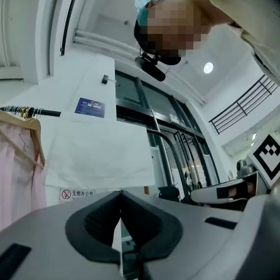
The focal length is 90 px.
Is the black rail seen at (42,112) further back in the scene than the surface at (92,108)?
No.
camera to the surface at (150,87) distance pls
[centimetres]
I'd estimate 343.8 cm.
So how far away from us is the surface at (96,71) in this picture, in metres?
Maybe 1.394 m.
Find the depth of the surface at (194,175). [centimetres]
It's roughly 190.0 cm from the lens.
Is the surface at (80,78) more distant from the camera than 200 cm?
No.
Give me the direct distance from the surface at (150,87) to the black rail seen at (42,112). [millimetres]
Looks like 3774 mm.
